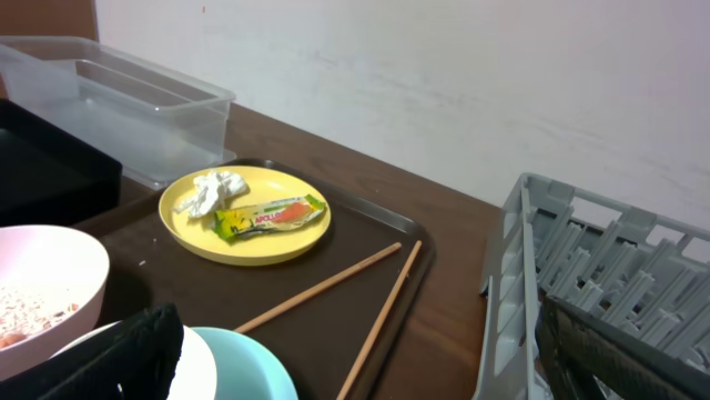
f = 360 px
**Write the position of the green-and-orange packet relative to the camera as x, y, z, in millimeters, using the axes x right, y down, z forward.**
(-83, 21, 420)

